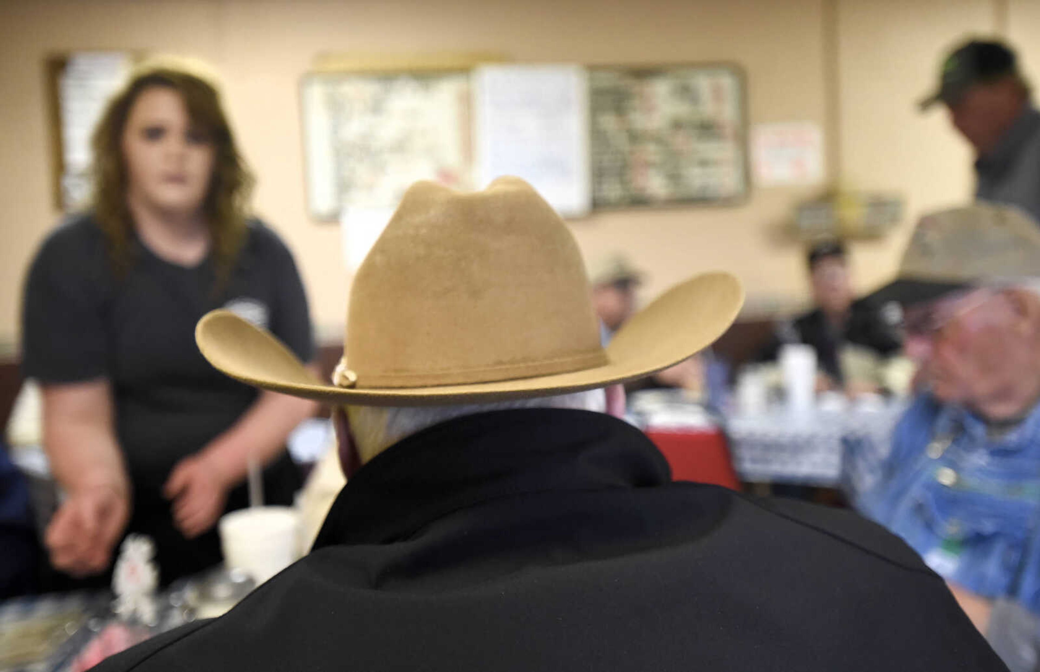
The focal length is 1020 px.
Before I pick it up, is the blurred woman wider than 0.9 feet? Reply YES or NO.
YES
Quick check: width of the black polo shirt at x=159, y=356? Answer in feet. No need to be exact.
2 feet
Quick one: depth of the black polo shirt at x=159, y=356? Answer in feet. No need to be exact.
5 feet
